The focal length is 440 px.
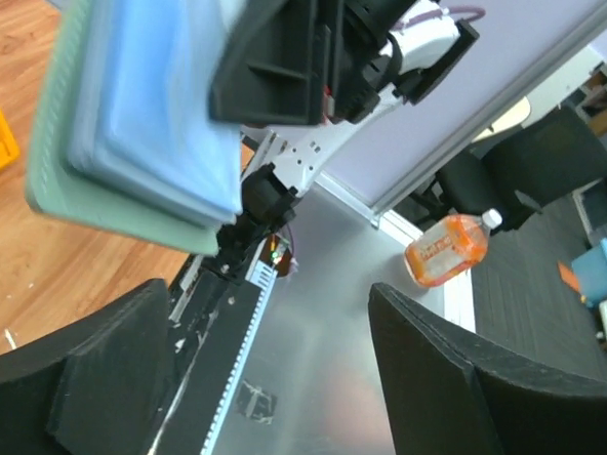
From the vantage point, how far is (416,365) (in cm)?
9.0

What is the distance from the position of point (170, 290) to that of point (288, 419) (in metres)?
0.236

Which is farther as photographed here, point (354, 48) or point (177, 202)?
point (354, 48)

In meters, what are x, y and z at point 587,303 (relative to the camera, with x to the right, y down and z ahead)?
(2.238, 0.606, 3.687)

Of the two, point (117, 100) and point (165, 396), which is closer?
point (117, 100)

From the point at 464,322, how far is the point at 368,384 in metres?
0.354

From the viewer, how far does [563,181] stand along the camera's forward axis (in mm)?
2307

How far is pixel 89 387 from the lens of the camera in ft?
0.249

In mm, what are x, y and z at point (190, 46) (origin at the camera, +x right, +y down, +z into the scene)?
(-38, -61, 145)

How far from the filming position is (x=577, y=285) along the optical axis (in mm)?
3812

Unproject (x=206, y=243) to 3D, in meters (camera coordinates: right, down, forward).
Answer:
(-0.040, 0.006, 0.179)

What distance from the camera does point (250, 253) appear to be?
71.1 centimetres

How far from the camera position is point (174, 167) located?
13.3 cm

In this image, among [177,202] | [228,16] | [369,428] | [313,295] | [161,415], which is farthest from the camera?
[313,295]

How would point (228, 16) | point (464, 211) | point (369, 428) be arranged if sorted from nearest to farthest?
1. point (228, 16)
2. point (369, 428)
3. point (464, 211)

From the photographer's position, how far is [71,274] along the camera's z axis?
1.727 feet

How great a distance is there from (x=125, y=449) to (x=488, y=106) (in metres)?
0.841

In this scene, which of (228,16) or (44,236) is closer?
(228,16)

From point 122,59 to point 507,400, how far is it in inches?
4.17

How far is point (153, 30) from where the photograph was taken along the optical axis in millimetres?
120

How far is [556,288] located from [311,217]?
329.8cm

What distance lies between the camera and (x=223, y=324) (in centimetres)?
61.5

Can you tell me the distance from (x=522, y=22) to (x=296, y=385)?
660 mm
